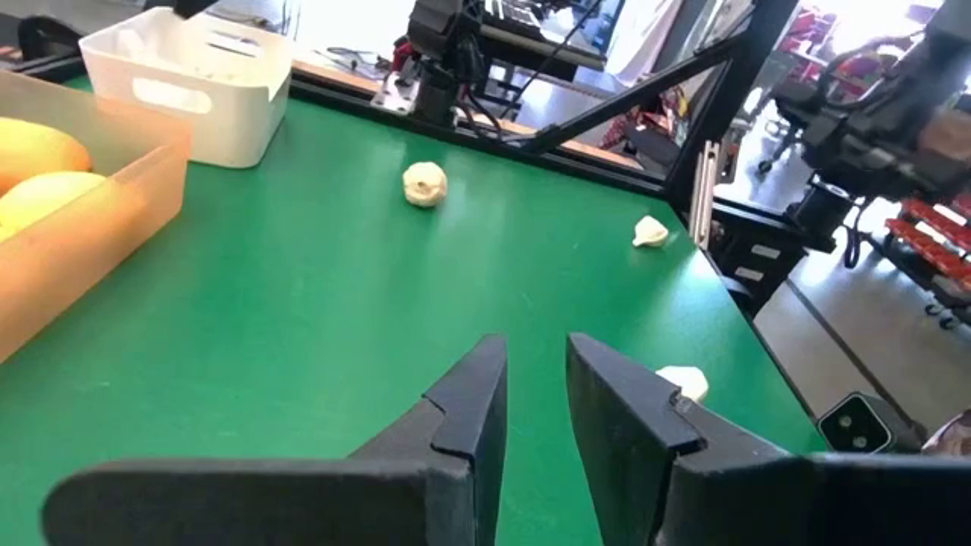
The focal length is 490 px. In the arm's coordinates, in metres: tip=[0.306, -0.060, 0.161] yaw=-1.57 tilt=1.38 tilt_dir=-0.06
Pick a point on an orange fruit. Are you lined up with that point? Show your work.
Orange fruit: at (41, 150)
Spot straight below the gripper: below the image
Gap right in the image: about -0.278 m
Gap up in the image: about 0.225 m
Image right, in the arm's axes = (cos(yaw), sin(yaw)) = (cos(-1.57), sin(-1.57)) = (0.001, -1.000)
Image up, in the arm's axes = (-sin(yaw), cos(yaw)) = (1.000, 0.001)
Move = gap right * image right + gap up * image up = -0.278 * (0.001, -1.000) + 0.225 * (1.000, 0.001) = (0.225, 0.278) m
New position = tip + move = (0.306, -0.060) + (0.225, 0.278) = (0.531, 0.218) m
Length of the move = sqrt(0.225^2 + 0.278^2) = 0.358 m
Lined up (within 0.02 m)? 0.358 >= 0.02, so no
